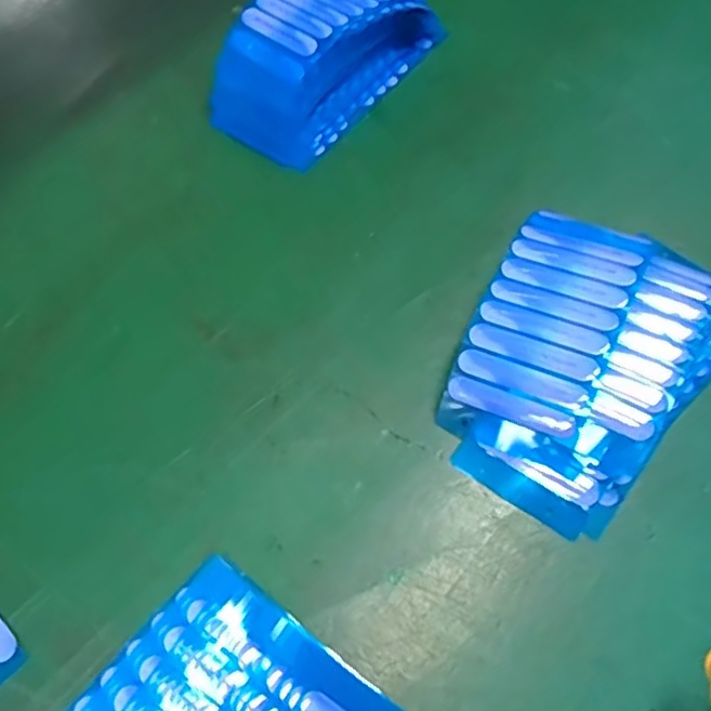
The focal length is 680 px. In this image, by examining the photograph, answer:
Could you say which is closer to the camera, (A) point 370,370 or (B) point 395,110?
(A) point 370,370

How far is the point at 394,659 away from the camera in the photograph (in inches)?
9.44

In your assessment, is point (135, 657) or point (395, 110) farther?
point (395, 110)

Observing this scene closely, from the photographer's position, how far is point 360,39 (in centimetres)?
37.2

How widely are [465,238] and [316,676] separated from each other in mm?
218

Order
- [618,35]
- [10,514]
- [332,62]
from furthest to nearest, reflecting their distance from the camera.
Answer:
[618,35] → [332,62] → [10,514]

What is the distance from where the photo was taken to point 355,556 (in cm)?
26.0

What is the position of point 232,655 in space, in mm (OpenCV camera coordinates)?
(-42, 102, 227)

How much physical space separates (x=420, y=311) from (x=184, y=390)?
0.374ft

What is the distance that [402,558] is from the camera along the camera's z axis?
0.260 meters

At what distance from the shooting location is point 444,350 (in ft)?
1.010

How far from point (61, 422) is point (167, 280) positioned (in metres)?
0.084

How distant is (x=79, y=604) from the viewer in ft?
0.797

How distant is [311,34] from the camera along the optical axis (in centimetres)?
35.5

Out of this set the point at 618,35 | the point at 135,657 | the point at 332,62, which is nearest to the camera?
the point at 135,657

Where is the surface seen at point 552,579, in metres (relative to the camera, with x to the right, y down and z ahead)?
(0.074, 0.084, 0.259)

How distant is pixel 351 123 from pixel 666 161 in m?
0.174

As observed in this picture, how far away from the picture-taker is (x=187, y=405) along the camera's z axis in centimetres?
28.8

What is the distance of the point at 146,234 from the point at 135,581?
0.175m

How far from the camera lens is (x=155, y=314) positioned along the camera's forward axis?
313 millimetres

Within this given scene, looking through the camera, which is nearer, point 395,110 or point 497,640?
point 497,640

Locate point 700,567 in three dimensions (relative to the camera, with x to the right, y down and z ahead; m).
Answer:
(0.131, 0.081, 0.266)

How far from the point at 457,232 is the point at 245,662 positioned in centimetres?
22.6
